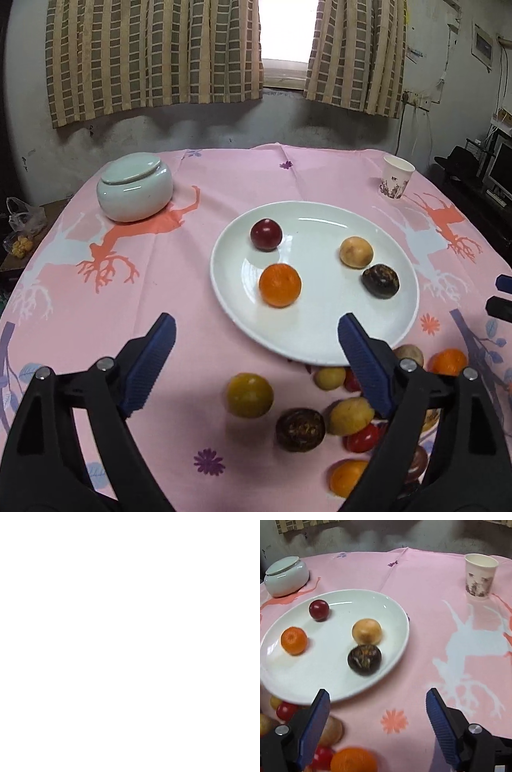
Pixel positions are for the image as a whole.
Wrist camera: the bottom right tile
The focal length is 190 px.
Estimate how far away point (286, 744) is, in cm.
6.4
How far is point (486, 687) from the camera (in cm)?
21.5
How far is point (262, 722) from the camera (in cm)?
18.5
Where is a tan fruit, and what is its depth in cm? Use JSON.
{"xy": [366, 631], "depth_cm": 27.6}
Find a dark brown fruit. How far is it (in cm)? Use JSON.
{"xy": [364, 659], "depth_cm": 24.0}
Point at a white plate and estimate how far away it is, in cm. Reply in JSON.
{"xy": [283, 676], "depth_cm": 26.5}
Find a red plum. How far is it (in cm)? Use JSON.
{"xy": [318, 609], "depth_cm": 33.8}
